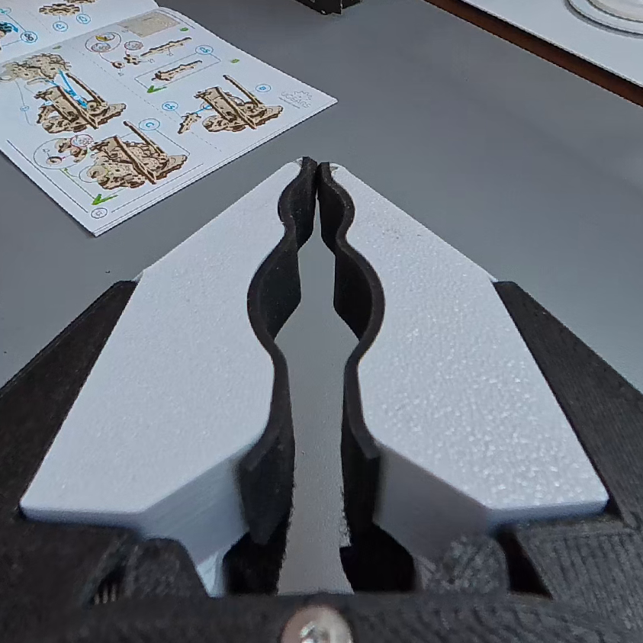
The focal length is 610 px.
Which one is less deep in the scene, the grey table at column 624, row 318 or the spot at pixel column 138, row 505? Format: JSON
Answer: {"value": "spot at pixel column 138, row 505"}
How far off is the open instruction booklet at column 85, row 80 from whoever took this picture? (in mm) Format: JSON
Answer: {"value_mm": 303}
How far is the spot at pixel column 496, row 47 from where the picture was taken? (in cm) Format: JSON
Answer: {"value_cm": 34.5}
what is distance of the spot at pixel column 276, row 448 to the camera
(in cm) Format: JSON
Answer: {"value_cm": 7.7}
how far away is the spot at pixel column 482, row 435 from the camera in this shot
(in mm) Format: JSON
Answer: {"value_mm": 75}
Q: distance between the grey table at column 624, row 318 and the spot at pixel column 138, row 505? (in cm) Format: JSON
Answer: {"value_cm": 20.0}
